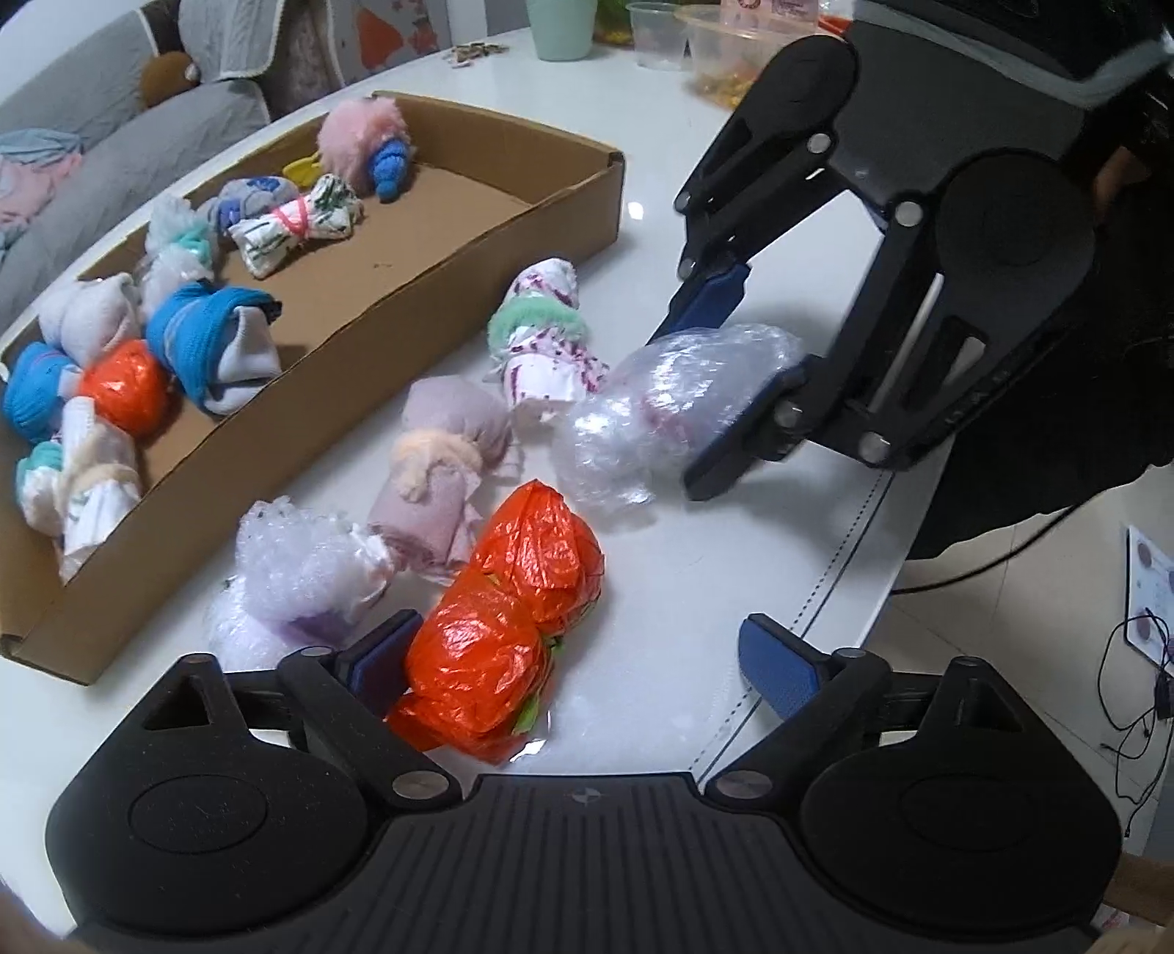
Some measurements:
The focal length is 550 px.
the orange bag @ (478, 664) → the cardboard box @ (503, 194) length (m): 0.24
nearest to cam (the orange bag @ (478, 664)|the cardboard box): orange bag
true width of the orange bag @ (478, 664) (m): 0.03
